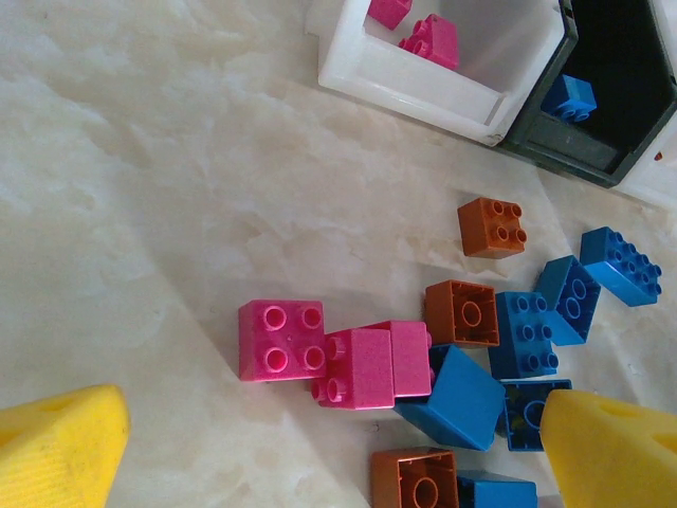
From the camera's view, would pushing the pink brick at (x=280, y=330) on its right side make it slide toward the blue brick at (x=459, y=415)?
no
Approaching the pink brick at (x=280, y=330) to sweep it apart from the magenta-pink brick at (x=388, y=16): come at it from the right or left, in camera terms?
right
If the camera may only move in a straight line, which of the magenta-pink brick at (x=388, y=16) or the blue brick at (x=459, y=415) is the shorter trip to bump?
the blue brick
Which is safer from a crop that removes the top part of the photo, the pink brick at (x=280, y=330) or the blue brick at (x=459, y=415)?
the blue brick
